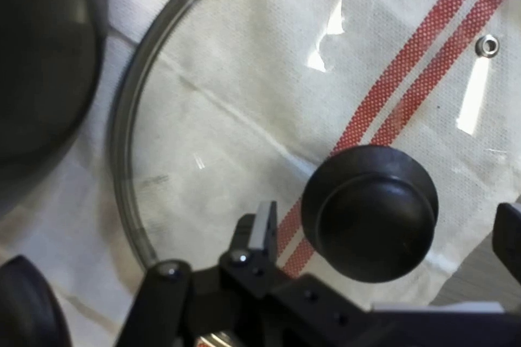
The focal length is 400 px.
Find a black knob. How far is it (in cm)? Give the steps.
Location: (369, 201)
Endpoints: (354, 279), (383, 146)
Size in pixels = sqrt((383 - 354)**2 + (279 - 146)**2) = 136 px
True size ~ 5.7 cm
Distance from the camera = focal length * true size / size in pixels = 400 * 5.7 / 136 = 16.8 cm
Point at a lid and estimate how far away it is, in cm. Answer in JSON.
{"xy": [451, 69], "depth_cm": 18.9}
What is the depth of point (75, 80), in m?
0.164
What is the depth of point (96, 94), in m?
0.201
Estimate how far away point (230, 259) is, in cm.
11.5
